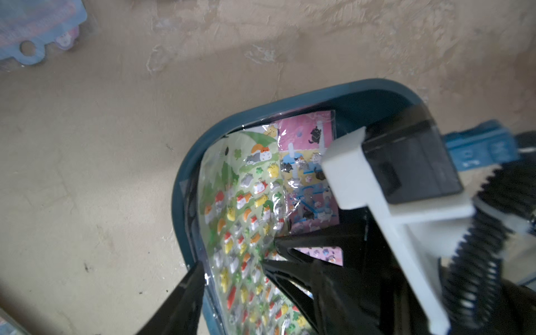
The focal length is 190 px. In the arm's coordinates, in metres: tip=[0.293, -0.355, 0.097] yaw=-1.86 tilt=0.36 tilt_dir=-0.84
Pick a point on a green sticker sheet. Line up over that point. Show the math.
Green sticker sheet: at (241, 190)
Going straight down, the gripper lands at: (247, 224)
Error right in the image ≈ -0.004 m
Error up in the image ≈ 0.025 m
Image right, in the arm's axes = (cos(yaw), sin(yaw)) = (cos(-1.86), sin(-1.86)) = (-0.285, -0.958)
Image up, in the arm's axes = (-sin(yaw), cos(yaw)) = (0.958, -0.285)
Move = error right * image right + error up * image up = -0.004 * (-0.285, -0.958) + 0.025 * (0.958, -0.285) = (0.025, -0.003) m
Goal = tip + move = (0.293, -0.355) + (0.025, -0.003) = (0.318, -0.358) m
Length of the move = sqrt(0.025^2 + (-0.003)^2) = 0.025 m
Lined up to begin with (within 0.02 m)? 0.025 >= 0.02, so no
